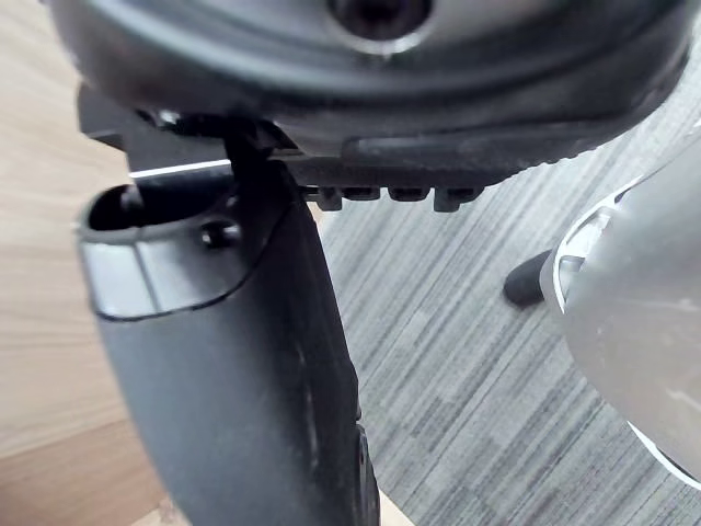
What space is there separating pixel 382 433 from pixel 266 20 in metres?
0.73

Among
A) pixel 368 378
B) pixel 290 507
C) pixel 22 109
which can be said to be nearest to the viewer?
pixel 290 507

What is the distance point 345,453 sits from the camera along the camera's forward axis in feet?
0.24

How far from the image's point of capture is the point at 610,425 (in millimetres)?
522

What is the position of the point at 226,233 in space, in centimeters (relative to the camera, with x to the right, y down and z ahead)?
(-1.9, -0.5, 4.9)

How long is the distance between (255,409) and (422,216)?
2.100 feet

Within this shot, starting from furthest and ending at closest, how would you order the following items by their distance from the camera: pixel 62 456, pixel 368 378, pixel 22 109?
pixel 368 378 → pixel 62 456 → pixel 22 109

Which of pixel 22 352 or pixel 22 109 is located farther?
pixel 22 352

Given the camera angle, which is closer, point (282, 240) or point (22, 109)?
point (282, 240)

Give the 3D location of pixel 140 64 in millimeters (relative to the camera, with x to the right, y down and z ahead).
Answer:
(-29, -27, 44)

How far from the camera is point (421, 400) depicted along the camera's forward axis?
0.64 metres

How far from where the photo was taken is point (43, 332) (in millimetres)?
327

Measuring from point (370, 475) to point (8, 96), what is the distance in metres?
0.36

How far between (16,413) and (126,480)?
27.3cm

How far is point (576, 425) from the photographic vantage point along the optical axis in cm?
54.0

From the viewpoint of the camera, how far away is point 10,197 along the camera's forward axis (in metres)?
0.26

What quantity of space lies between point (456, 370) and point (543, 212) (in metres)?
0.33

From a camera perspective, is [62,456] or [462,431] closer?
[62,456]

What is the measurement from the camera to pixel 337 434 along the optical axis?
0.234 feet

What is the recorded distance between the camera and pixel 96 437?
0.44 metres

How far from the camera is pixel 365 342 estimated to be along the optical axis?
697 mm

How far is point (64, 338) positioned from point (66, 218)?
0.13 meters

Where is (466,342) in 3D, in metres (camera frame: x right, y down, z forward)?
(0.202, 0.138, 0.617)
